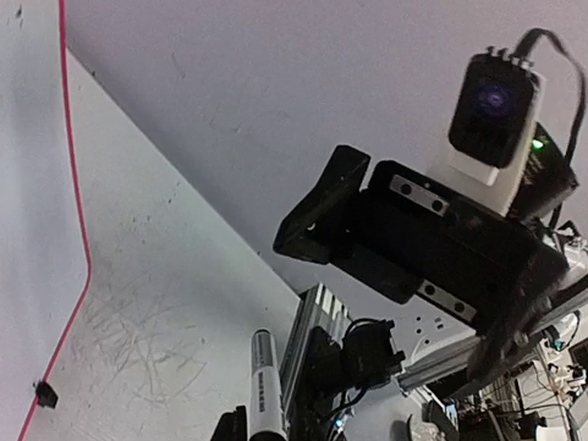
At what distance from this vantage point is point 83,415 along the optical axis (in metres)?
0.329

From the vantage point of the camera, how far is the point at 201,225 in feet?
2.047

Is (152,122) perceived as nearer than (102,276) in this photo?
No

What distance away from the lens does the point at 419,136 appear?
0.589 meters

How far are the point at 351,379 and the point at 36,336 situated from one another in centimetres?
40.3

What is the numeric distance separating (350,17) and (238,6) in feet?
0.532

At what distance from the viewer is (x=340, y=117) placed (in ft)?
1.970

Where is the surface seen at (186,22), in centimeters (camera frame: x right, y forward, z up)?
(-16.2, 57.1, 30.2)

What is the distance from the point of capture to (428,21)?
1.669ft

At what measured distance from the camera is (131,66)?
618 mm

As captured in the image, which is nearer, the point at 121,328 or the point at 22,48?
the point at 22,48

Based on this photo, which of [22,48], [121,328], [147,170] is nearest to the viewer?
[22,48]

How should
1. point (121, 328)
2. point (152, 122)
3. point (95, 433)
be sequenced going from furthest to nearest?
point (152, 122)
point (121, 328)
point (95, 433)

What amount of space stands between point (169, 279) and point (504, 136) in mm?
442

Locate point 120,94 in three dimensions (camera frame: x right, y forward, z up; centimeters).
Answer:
(-28.3, 62.0, 20.7)

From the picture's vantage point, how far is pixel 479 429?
1.568 m

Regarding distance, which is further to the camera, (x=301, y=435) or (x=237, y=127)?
(x=237, y=127)

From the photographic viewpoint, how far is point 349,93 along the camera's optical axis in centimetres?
58.1

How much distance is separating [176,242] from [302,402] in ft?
0.954

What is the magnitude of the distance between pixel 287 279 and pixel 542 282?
591mm

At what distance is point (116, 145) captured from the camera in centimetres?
56.7

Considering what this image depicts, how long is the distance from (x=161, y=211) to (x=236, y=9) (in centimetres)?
31.6

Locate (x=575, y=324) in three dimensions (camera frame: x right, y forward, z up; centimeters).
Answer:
(143.4, 174.7, -52.7)
